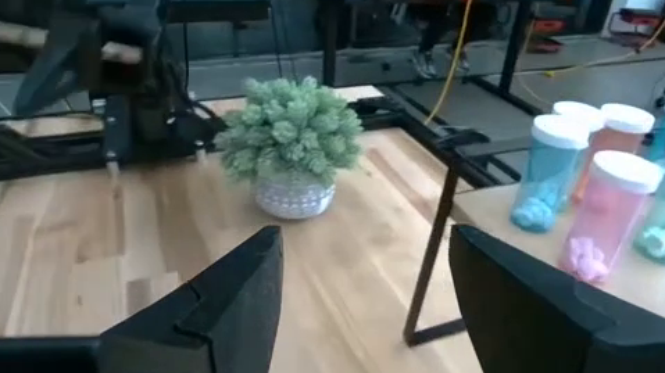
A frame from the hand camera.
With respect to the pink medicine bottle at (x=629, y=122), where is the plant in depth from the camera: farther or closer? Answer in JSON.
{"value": "farther"}
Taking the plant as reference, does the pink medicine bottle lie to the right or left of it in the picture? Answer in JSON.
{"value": "right"}
